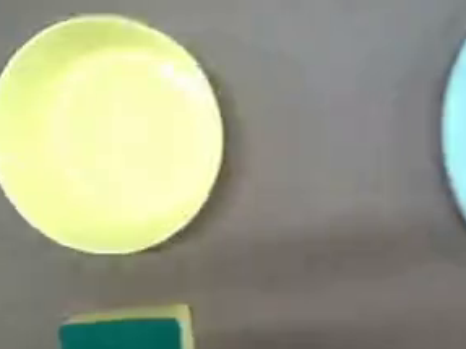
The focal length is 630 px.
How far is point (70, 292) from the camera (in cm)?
37.4
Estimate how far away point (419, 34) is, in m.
0.35
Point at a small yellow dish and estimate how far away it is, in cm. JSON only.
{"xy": [103, 122], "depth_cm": 35.4}
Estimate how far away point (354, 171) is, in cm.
36.1
